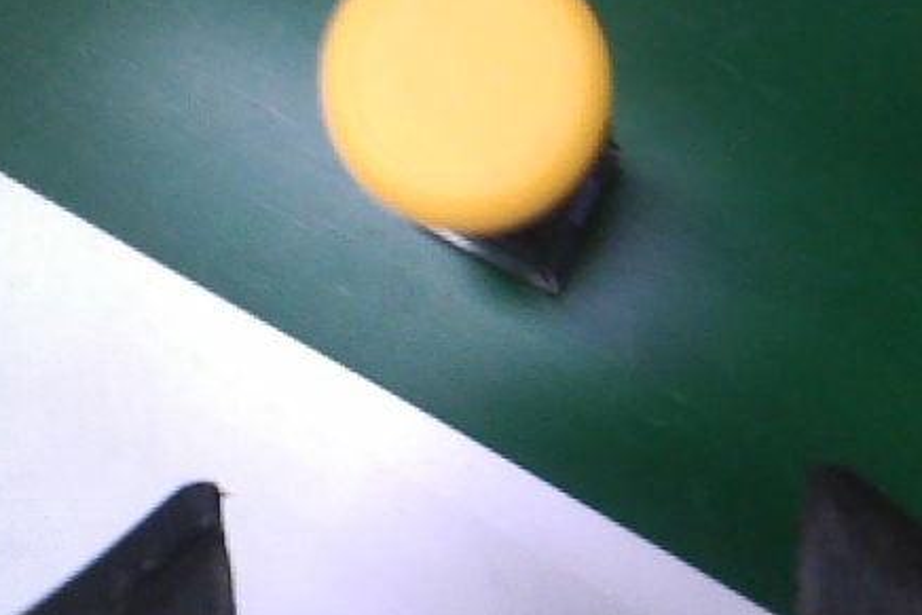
the yellow button distance from fingertips ... 5.6 centimetres
